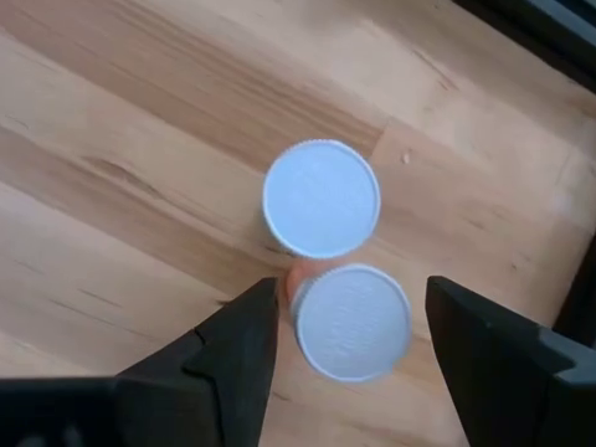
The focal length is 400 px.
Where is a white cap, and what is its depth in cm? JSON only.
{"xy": [322, 200], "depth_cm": 8.6}
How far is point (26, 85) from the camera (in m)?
0.13
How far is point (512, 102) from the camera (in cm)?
16.3
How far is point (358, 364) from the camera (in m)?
0.09
